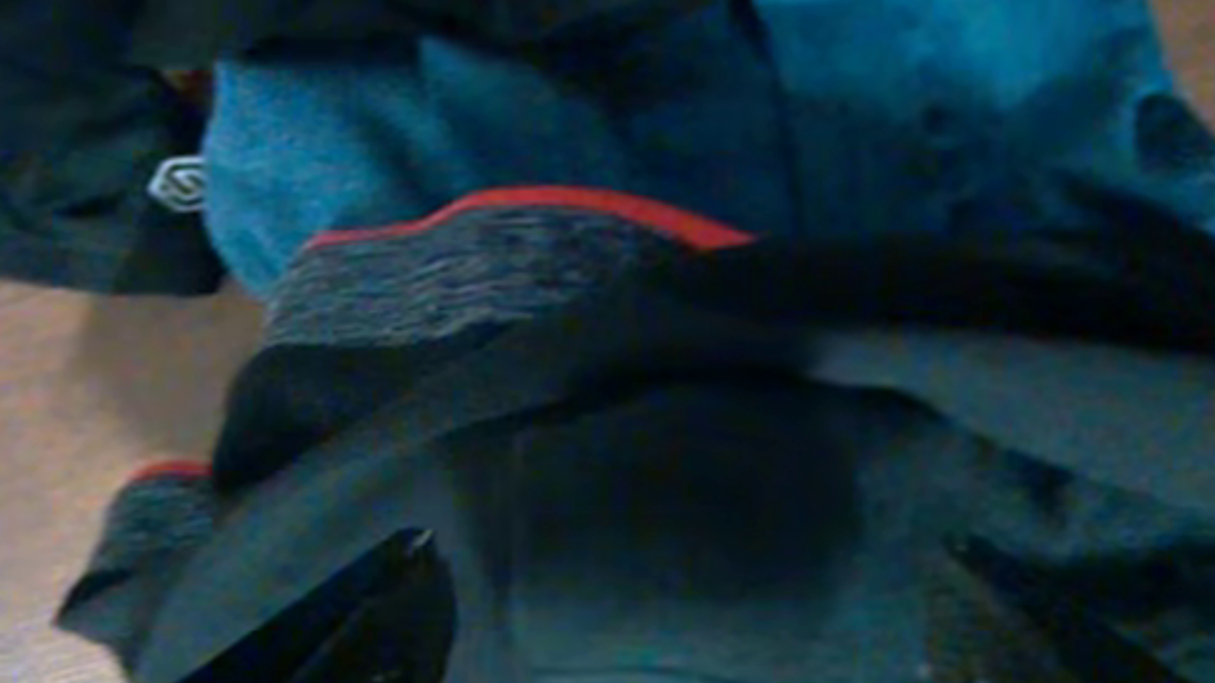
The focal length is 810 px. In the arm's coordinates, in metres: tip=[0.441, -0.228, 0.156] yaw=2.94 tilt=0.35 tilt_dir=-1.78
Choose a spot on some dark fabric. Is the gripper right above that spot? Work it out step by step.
Dark fabric: pixel (38, 133)
Spot straight below the gripper: (687, 351)
Error right in the image ≈ -0.177 m
Error up in the image ≈ 0.064 m
Image right, in the arm's axes = (cos(yaw), sin(yaw)) = (cos(2.94), sin(2.94)) = (-0.980, 0.200)
Image up, in the arm's axes = (-sin(yaw), cos(yaw)) = (-0.200, -0.980)
Move = error right × image right + error up × image up = -0.177 × (-0.980, 0.200) + 0.064 × (-0.200, -0.980) = (0.161, -0.098) m
Goal = tip + move = (0.441, -0.228) + (0.161, -0.098) = (0.602, -0.326) m
Distance to move = √(0.161² + (-0.098)²) = 0.188 m
Lined up (within 0.02 m)? 0.188 ≥ 0.02, so no
